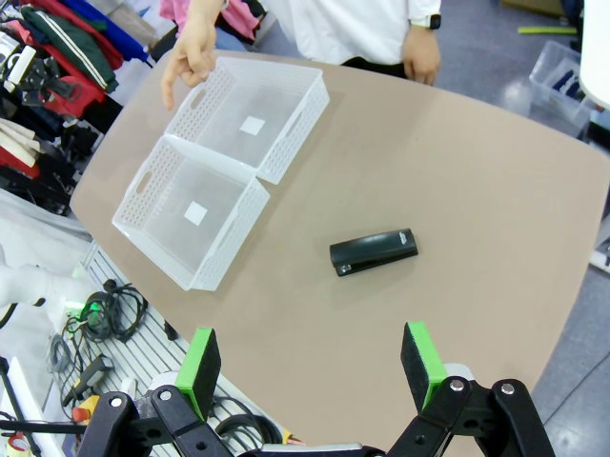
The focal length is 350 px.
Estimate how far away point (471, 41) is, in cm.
158.0
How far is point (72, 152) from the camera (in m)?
2.868
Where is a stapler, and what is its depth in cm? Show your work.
Pixel: (373, 251)
Opposite edges: (331, 262), (414, 238)
Apparent size = √((414 − 331)² + (262 − 238)²) = 86 px
Real size ≈ 11.4 cm
Distance from the camera = focal length × real size ÷ apparent size = 350 × 11.4 ÷ 86 = 46.4 cm
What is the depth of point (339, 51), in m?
0.681
